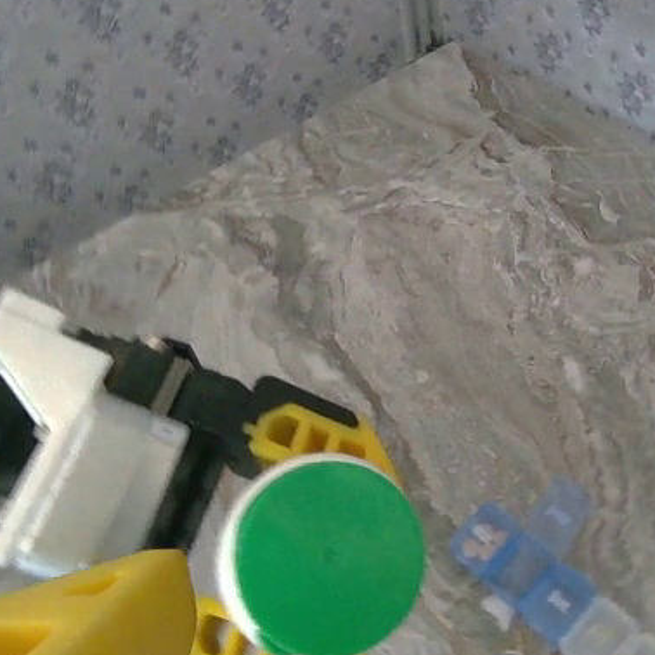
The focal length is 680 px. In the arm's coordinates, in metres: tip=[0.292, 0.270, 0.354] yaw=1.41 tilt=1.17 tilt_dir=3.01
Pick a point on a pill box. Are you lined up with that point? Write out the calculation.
Pill box: at (562, 595)
Going straight down, the gripper lands: below the image
Error right in the image: about 0.049 m
Error up in the image: about 0.103 m
Image right, in the arm's axes = (cos(yaw), sin(yaw)) = (cos(1.41), sin(1.41)) = (0.160, 0.987)
Image up, in the arm's axes = (-sin(yaw), cos(yaw)) = (-0.987, 0.160)
Move = error right * image right + error up * image up = 0.049 * (0.160, 0.987) + 0.103 * (-0.987, 0.160) = (-0.094, 0.065) m
New position = tip + move = (0.292, 0.270) + (-0.094, 0.065) = (0.198, 0.335) m
Distance to move = sqrt((-0.094)^2 + 0.065^2) = 0.114 m
Lined up (within 0.02 m)? 0.114 >= 0.02, so no
